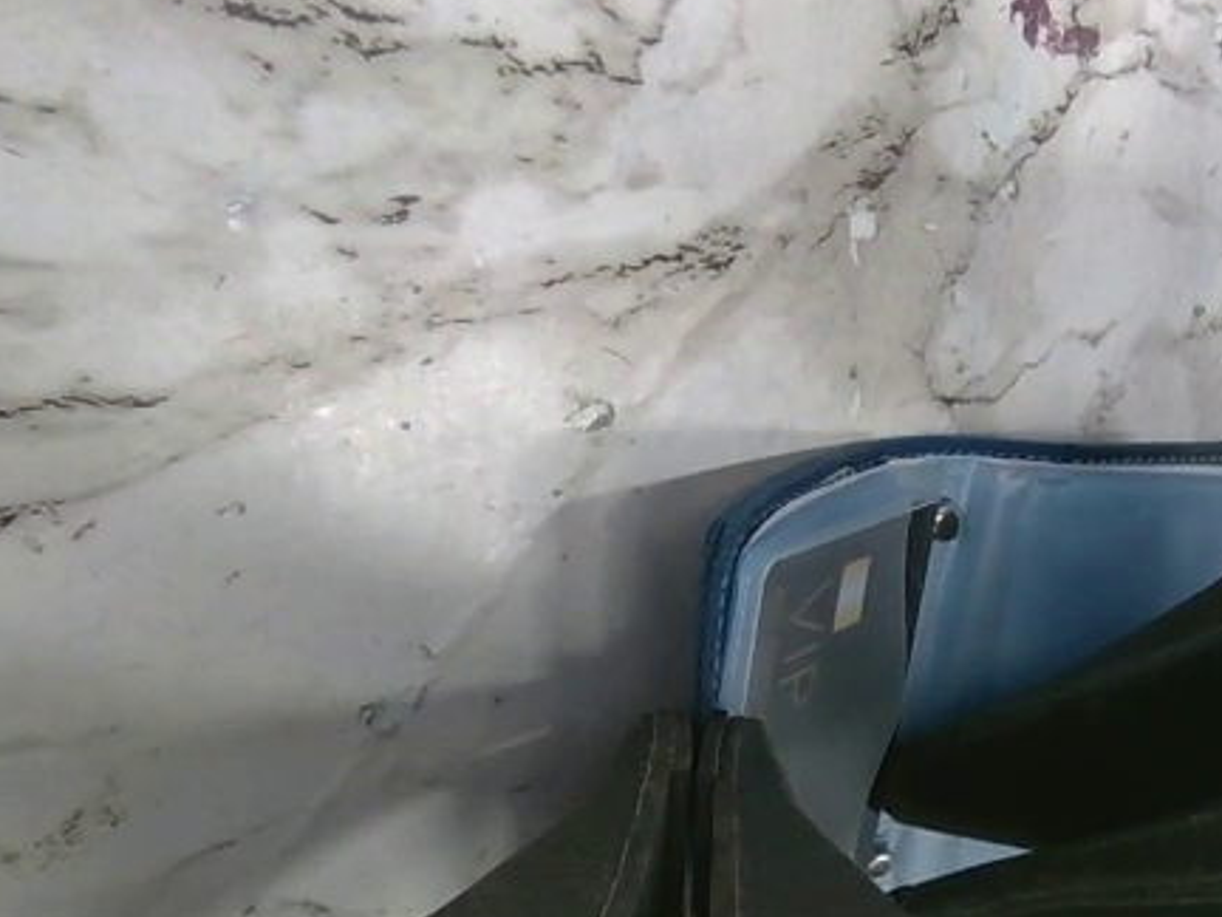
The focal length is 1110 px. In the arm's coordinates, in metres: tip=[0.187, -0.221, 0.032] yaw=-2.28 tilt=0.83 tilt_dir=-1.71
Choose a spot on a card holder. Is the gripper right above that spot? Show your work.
Card holder: at (1084, 544)
Spot straight below the gripper: (610, 684)
Offset right in the picture ≈ 0.090 m
Offset up in the picture ≈ 0.003 m
Picture right, in the arm's axes = (cos(yaw), sin(yaw)) = (cos(-2.28), sin(-2.28)) = (-0.651, -0.759)
Picture up, in the arm's axes = (-sin(yaw), cos(yaw)) = (0.759, -0.651)
Move = offset right × picture right + offset up × picture up = 0.090 × (-0.651, -0.759) + 0.003 × (0.759, -0.651) = (-0.056, -0.070) m
Target = tip + move = (0.187, -0.221) + (-0.056, -0.070) = (0.131, -0.291) m
Length of the move = √((-0.056)² + (-0.070)²) = 0.090 m
Lined up (within 0.02 m)? 0.090 ≥ 0.02, so no
